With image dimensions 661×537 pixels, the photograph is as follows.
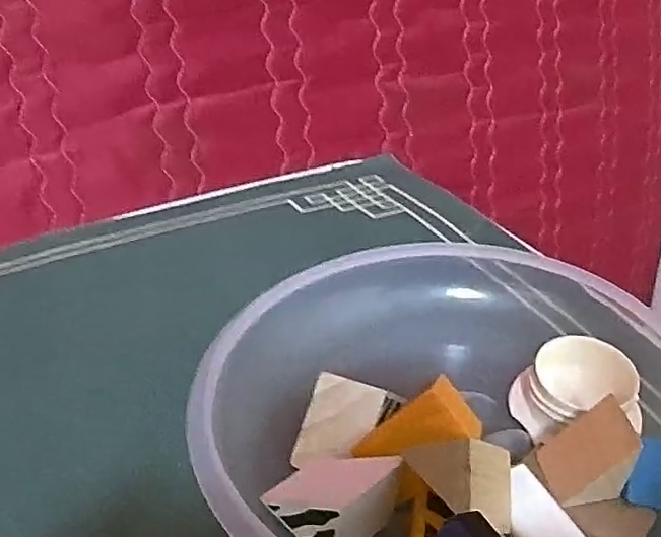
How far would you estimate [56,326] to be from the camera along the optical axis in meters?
0.339

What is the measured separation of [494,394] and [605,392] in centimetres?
5.4

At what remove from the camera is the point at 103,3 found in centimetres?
40.8

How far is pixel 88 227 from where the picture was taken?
453 millimetres

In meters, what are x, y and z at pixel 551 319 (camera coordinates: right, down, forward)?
(0.118, 0.024, 0.315)

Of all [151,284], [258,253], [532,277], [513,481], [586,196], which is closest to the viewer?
[513,481]

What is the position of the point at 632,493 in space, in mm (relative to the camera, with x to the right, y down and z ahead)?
(116, 77, 202)

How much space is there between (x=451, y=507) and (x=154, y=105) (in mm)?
386

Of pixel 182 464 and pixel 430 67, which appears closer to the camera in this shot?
pixel 182 464

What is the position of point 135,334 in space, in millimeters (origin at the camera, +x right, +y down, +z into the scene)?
(-107, 36, 331)

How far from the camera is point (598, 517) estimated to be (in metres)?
0.200

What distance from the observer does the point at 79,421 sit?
0.271 meters

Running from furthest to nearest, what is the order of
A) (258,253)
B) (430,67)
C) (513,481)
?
(430,67) → (258,253) → (513,481)

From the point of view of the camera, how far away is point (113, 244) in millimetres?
426

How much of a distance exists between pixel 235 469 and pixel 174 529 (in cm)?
3.9

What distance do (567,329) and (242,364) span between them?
169 millimetres

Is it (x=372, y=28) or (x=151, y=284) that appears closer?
(x=151, y=284)

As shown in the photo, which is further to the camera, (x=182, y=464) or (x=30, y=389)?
(x=30, y=389)

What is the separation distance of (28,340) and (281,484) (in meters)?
0.199

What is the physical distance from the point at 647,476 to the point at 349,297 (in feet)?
0.550

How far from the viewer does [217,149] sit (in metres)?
0.495

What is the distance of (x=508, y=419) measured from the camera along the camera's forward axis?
0.262 metres

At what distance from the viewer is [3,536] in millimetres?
209
